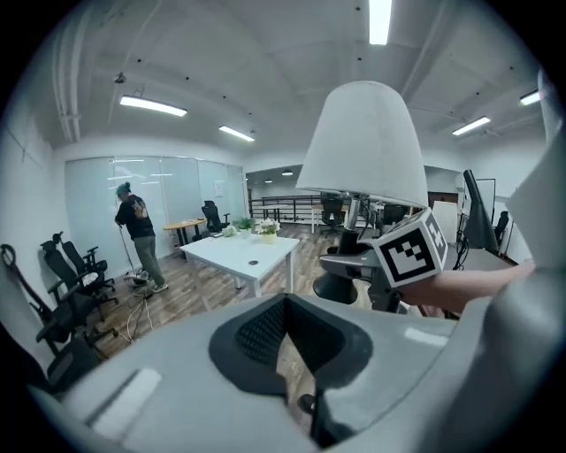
**What's the camera's distance to the spot at pixel <313, 110> in metres?**
approx. 3.03 m

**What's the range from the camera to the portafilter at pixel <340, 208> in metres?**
The camera can't see the portafilter from here.

**Give the pixel coordinates of a white table.**
<242, 253>

